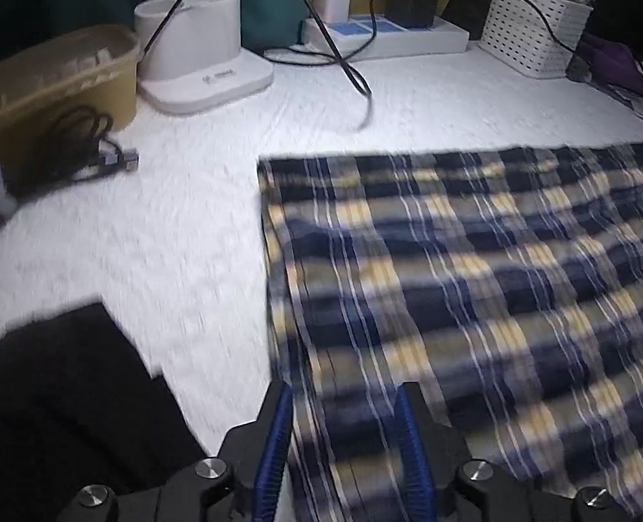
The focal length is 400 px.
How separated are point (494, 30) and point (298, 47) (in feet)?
0.83

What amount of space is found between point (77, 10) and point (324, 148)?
0.25 m

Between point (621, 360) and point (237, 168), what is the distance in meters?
0.25

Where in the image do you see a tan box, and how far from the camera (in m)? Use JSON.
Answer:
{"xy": [43, 92], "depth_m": 0.188}

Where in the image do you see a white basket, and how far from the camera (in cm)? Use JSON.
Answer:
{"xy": [539, 24], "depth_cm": 34.8}

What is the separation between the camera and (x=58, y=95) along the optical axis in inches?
7.69

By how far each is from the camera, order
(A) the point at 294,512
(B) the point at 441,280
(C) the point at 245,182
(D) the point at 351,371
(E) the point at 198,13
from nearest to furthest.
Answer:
1. (A) the point at 294,512
2. (D) the point at 351,371
3. (B) the point at 441,280
4. (C) the point at 245,182
5. (E) the point at 198,13

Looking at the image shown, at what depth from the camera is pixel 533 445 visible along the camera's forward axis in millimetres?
140

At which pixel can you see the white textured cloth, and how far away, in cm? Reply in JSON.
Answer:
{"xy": [166, 228], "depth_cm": 20.2}

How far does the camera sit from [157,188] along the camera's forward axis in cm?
22.0

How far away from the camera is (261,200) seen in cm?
21.5

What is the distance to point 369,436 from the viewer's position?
0.14m

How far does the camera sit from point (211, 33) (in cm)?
27.7

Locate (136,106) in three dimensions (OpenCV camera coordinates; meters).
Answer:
(-0.141, -0.120, 0.265)

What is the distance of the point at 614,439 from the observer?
5.44 inches

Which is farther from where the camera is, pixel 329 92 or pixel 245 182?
pixel 329 92

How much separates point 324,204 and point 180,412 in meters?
0.13

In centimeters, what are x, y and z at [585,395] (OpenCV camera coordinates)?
(12.7, 6.3, 15.3)

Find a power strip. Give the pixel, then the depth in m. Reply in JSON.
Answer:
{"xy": [387, 35], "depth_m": 0.354}

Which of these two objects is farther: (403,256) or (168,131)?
(168,131)

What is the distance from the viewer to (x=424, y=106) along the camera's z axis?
313 mm
